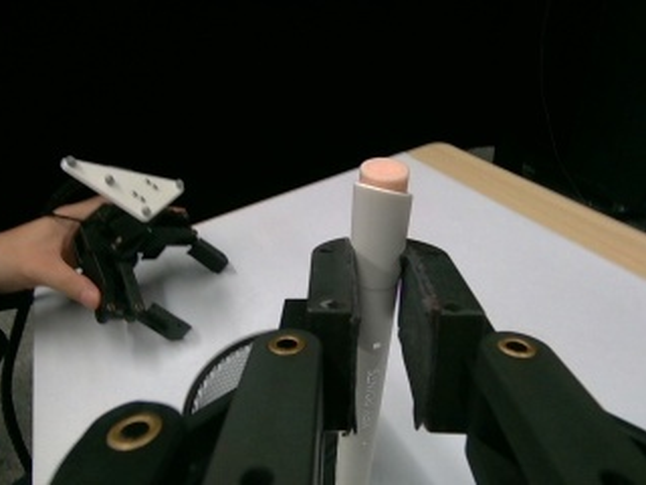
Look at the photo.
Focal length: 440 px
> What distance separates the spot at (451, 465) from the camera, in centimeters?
27.6 centimeters
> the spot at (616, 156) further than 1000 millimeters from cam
yes
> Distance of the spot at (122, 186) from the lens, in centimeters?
34.5 centimeters
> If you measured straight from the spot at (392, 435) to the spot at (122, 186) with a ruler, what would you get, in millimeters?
272 millimeters
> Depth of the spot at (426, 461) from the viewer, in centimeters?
28.0 centimeters
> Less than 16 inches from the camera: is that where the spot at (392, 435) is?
yes
